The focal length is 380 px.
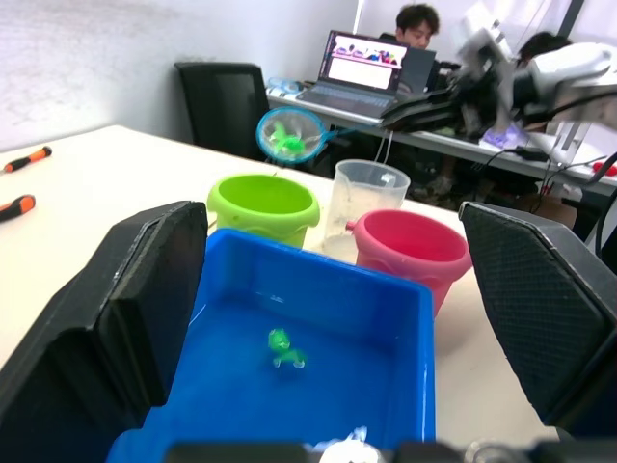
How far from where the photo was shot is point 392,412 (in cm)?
24.2

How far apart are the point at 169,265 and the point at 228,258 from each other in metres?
0.259

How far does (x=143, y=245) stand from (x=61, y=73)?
2.629 ft

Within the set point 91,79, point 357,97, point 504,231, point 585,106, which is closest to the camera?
point 504,231

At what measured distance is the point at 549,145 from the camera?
1.108m

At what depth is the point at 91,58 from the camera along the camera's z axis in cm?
72.6

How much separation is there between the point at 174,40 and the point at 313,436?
94.3cm

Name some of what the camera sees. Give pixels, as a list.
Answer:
- cup (364,198)

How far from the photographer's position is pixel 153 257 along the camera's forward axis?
65 millimetres

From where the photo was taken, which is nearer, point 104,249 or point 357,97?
point 104,249

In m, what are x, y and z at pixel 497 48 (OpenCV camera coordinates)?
(0.176, -0.169, 0.345)

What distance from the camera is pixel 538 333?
68 millimetres

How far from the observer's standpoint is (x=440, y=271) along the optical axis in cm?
31.9

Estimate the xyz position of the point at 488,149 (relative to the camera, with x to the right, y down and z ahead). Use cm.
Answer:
(53.9, -24.6, 112.0)

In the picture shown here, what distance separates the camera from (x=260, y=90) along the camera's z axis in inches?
49.85

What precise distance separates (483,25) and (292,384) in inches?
13.94

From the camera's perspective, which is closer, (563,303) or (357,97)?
(563,303)

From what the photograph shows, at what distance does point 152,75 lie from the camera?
2.850 ft
